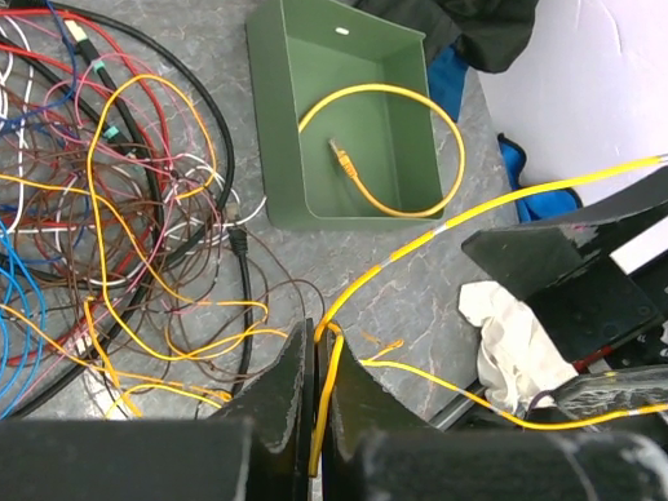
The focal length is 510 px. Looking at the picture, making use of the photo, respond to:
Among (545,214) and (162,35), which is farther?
(545,214)

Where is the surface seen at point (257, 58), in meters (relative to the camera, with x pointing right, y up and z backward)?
(-0.067, 0.169, -0.449)

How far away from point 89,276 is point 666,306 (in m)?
0.34

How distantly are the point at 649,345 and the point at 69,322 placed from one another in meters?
0.34

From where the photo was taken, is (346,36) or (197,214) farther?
(346,36)

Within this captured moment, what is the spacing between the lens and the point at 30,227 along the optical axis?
12.54 inches

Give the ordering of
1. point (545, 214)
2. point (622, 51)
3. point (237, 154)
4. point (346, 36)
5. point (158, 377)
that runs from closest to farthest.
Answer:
point (158, 377) < point (237, 154) < point (346, 36) < point (622, 51) < point (545, 214)

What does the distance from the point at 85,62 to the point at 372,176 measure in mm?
291

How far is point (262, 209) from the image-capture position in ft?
1.47

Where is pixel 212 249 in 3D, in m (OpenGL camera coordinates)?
(-0.098, 0.000, -0.409)

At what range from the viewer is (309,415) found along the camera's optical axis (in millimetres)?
82

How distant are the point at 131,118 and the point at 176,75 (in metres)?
0.07

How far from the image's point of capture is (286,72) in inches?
16.46

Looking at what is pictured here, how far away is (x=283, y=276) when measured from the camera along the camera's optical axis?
17.78 inches

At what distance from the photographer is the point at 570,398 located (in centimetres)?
17.4

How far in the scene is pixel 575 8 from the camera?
66.0cm

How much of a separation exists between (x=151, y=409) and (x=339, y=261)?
222 millimetres

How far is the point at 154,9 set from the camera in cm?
41.0

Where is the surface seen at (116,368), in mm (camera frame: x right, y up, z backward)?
(-151, -82, -344)

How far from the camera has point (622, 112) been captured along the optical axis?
0.66m

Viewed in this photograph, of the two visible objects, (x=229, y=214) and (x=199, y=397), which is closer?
(x=199, y=397)

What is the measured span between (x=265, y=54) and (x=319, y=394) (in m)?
0.40

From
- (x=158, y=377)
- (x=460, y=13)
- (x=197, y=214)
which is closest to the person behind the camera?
(x=158, y=377)
